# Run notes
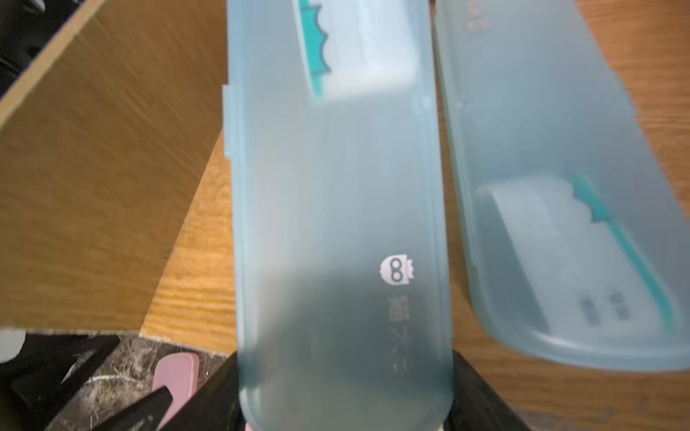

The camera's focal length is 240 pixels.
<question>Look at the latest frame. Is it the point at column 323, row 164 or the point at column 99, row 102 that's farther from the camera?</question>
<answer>The more distant is the point at column 99, row 102.</answer>
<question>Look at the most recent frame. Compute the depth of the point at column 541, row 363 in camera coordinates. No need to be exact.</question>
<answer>Roughly 9 centimeters from the viewpoint.</answer>
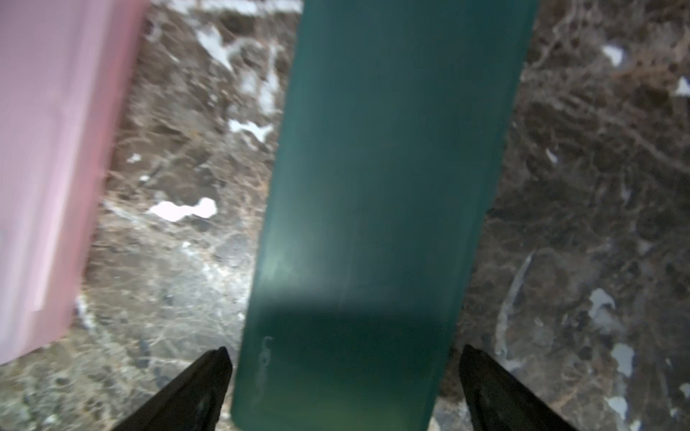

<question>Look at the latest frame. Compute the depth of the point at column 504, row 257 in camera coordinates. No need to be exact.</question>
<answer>That's 10 centimeters.</answer>
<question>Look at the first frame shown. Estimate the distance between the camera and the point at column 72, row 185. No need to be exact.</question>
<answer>About 10 centimeters from the camera.</answer>
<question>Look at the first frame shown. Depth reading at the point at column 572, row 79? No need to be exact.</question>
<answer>Somewhere near 11 centimeters.</answer>
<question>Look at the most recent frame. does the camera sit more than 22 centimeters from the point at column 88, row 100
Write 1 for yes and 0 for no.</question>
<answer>0</answer>
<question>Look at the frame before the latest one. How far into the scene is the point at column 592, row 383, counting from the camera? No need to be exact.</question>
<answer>Around 9 centimeters.</answer>
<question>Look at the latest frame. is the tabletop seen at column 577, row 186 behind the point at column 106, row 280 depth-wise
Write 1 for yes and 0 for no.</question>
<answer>0</answer>
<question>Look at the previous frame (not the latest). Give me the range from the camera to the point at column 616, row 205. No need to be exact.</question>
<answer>About 9 centimeters from the camera.</answer>
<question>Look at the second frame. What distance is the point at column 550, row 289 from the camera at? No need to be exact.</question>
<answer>10 centimeters or so.</answer>
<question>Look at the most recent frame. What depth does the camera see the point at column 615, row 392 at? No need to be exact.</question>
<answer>The point at column 615, row 392 sits about 10 centimeters away.</answer>
